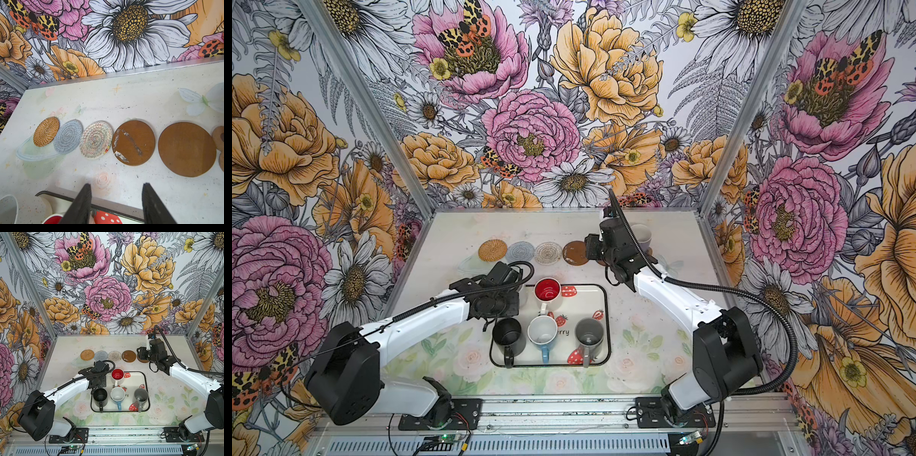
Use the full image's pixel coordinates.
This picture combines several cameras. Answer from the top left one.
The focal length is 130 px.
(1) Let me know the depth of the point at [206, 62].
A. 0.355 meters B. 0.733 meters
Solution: A. 0.355 meters
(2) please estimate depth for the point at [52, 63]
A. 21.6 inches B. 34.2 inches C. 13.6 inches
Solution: A. 21.6 inches
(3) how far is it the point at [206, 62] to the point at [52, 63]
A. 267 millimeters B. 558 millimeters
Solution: B. 558 millimeters
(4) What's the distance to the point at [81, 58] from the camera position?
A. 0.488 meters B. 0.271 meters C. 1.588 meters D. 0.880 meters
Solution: A. 0.488 meters
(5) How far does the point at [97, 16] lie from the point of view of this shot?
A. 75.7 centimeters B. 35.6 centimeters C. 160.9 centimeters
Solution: B. 35.6 centimeters
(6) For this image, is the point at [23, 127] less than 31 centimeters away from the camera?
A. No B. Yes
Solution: A. No
